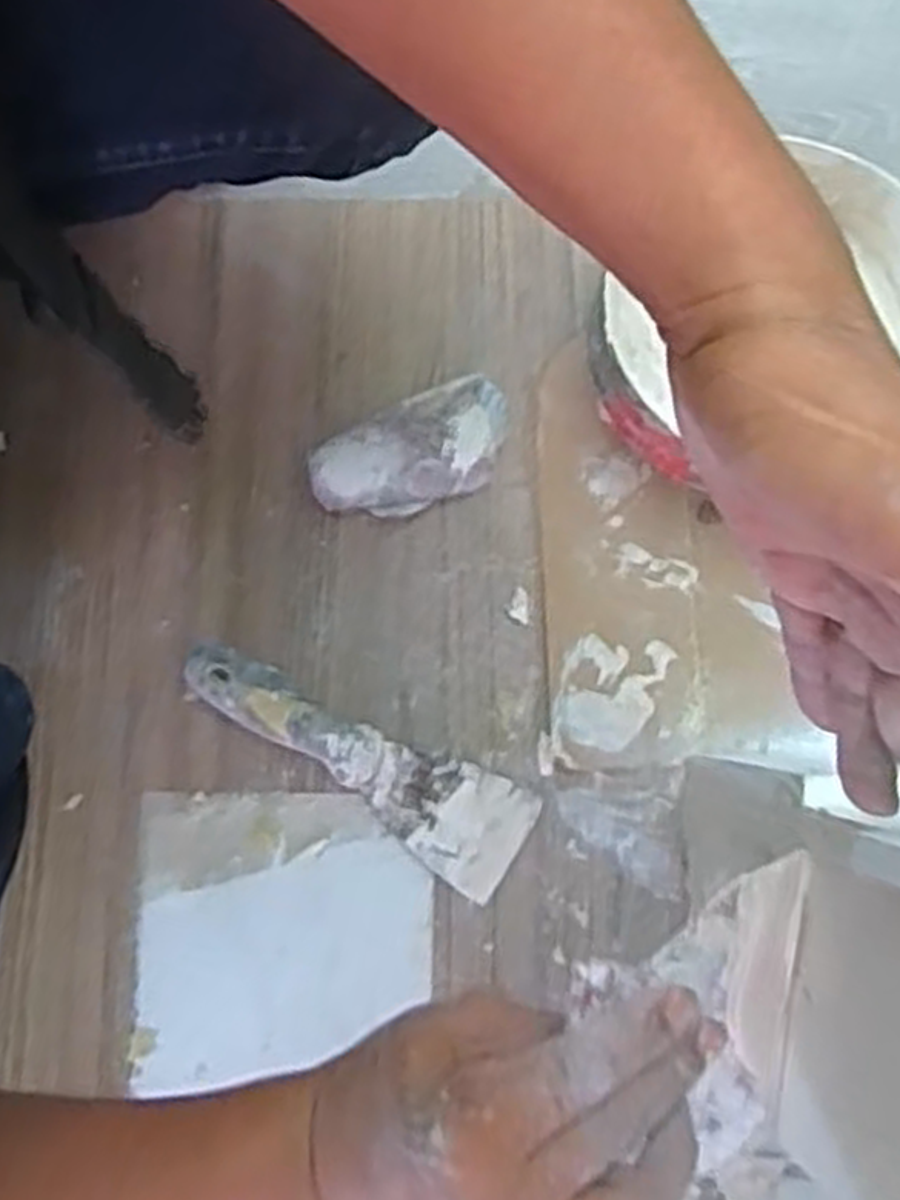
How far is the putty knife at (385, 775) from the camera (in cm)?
61.9
